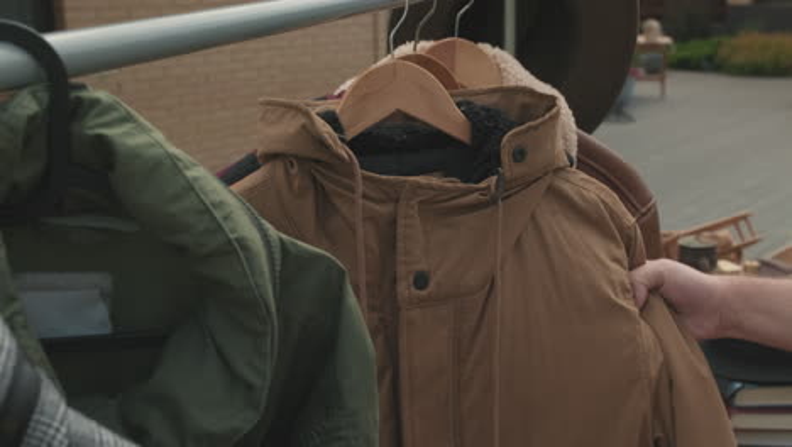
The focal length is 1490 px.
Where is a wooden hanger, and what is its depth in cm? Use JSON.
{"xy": [403, 99], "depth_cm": 179.0}
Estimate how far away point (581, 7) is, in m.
2.310
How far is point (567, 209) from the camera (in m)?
1.796
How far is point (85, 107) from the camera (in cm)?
128.9
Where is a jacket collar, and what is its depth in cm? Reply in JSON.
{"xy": [510, 100], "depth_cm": 183.0}
